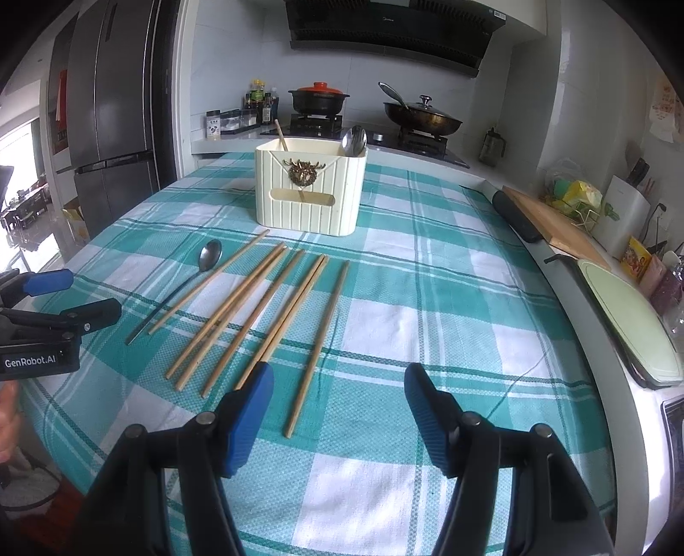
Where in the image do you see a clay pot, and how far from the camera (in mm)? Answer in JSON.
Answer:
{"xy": [319, 101], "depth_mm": 812}

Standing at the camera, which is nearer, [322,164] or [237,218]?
[322,164]

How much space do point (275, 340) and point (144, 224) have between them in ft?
1.258

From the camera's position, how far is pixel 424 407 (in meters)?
0.085

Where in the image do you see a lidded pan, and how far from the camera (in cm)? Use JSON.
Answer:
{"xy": [421, 116], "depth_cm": 73.8}

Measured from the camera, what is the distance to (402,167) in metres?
0.722

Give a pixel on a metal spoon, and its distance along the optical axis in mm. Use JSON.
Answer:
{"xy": [205, 261], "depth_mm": 308}

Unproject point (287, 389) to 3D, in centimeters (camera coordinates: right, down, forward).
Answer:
(-4.2, 7.8, 20.7)

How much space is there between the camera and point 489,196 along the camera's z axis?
25.48 inches

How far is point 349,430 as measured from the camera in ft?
0.610

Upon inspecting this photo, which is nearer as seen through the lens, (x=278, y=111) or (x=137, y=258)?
(x=137, y=258)

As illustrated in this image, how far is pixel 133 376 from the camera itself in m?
0.184

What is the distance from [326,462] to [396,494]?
2.27 inches

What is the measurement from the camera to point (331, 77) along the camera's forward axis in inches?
38.23

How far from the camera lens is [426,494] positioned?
146 millimetres

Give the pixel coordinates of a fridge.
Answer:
(116,107)

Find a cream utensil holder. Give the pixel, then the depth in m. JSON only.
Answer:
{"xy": [311, 188], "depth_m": 0.348}

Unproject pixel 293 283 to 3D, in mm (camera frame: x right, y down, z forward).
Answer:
(-52, -15, 308)

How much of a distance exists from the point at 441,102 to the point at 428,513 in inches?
57.22

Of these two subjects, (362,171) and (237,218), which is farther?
(237,218)

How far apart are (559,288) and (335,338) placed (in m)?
0.384

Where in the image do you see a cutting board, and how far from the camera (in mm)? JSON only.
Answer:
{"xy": [556, 227], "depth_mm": 406}

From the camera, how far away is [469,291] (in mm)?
332
